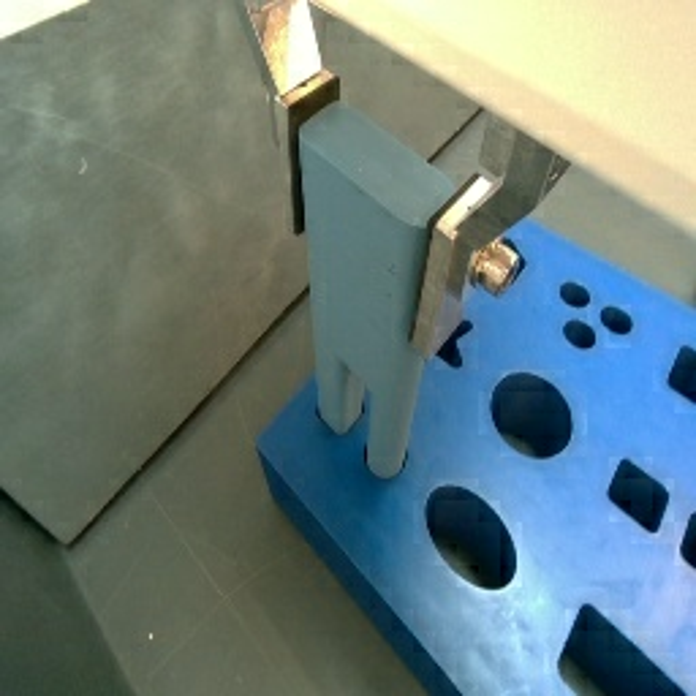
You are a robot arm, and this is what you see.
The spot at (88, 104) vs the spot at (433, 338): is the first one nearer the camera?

no

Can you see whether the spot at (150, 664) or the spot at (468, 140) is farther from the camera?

spot at (468, 140)

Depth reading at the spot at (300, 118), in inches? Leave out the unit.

5.1

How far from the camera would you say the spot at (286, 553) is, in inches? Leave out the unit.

10.1

